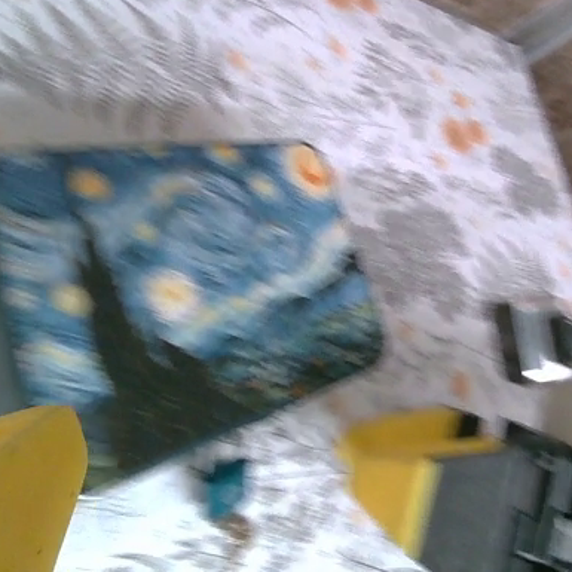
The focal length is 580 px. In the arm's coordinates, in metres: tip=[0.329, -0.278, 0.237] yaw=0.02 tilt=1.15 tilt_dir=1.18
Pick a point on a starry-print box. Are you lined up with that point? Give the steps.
Starry-print box: at (168, 290)
Spot straight below the gripper: (17, 510)
Error right in the picture ≈ 0.018 m
Error up in the picture ≈ 0.078 m
Picture right, in the arm's axes = (cos(yaw), sin(yaw)) = (cos(0.02), sin(0.02)) = (1.000, 0.020)
Picture up, in the arm's axes = (-sin(yaw), cos(yaw)) = (-0.020, 1.000)
Move = error right × picture right + error up × picture up = 0.018 × (1.000, 0.020) + 0.078 × (-0.020, 1.000) = (0.016, 0.078) m
New position = tip + move = (0.329, -0.278) + (0.016, 0.078) = (0.345, -0.200) m
Distance to move = √(0.016² + 0.078²) = 0.080 m
Lined up (within 0.02 m)? 0.080 ≥ 0.02, so no
